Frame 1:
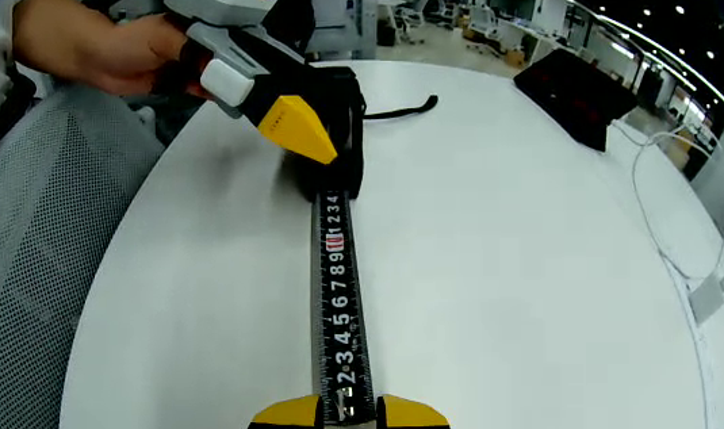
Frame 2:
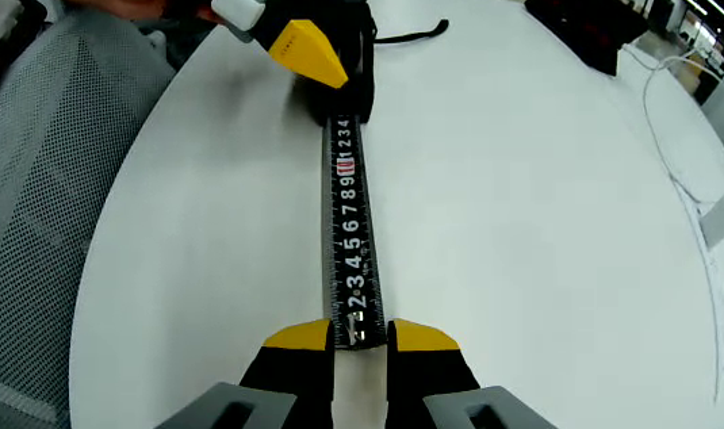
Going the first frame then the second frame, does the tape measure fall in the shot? no
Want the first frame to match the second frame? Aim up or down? down
